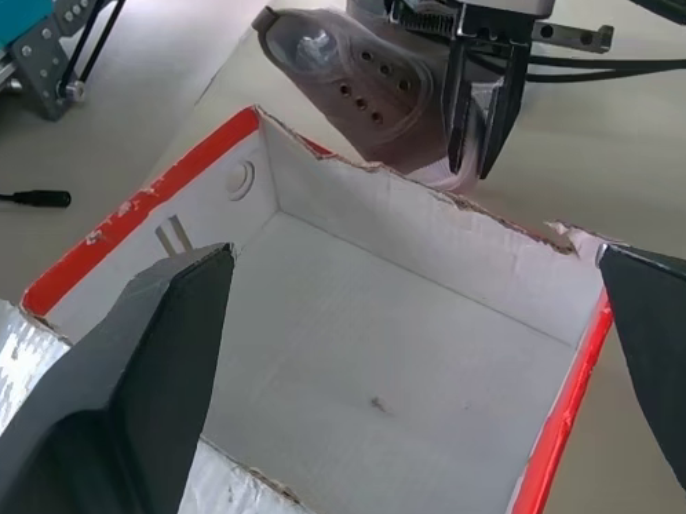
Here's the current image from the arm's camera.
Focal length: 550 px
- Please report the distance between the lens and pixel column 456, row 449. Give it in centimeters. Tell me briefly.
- The camera is separated from pixel column 456, row 449 by 24.2cm.
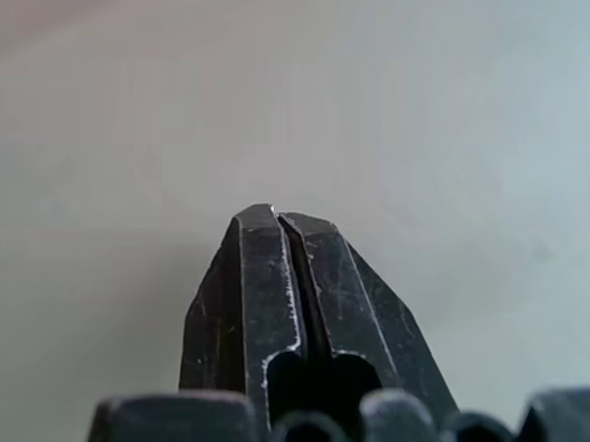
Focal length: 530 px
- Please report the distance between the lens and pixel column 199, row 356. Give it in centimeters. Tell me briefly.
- The camera is separated from pixel column 199, row 356 by 6.6cm.
